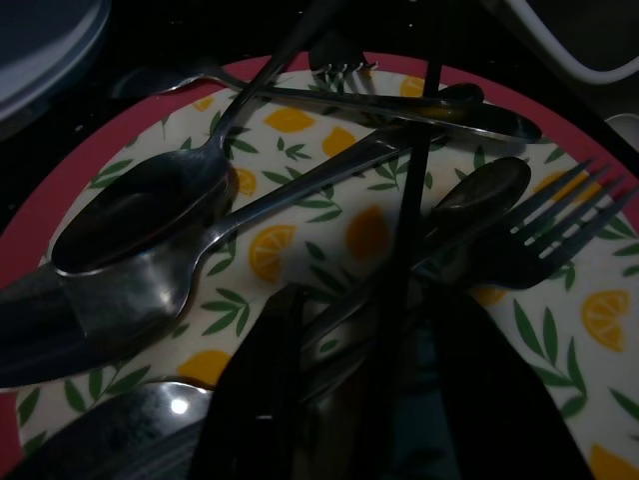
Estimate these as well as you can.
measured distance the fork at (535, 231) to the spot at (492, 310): 3.2 centimeters
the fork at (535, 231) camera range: 13.1 centimeters
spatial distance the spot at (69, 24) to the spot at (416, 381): 20.8 centimeters
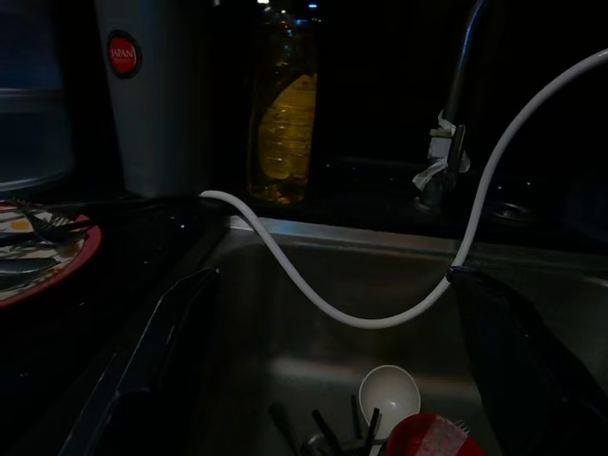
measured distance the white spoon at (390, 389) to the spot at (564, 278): 24.9 centimeters
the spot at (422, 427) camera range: 41.5 centimeters
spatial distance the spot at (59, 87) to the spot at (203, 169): 20.9 centimeters
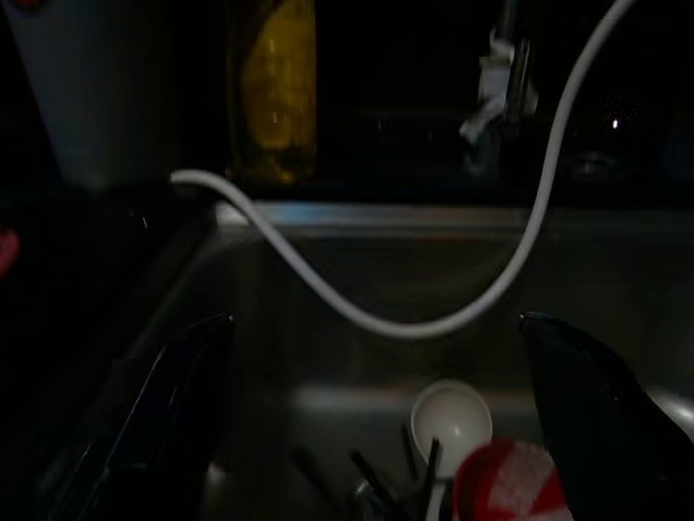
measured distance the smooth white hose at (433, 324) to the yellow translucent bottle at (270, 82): 26.8 centimeters
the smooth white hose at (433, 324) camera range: 43.0 centimeters
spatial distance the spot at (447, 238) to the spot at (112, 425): 39.4 centimeters
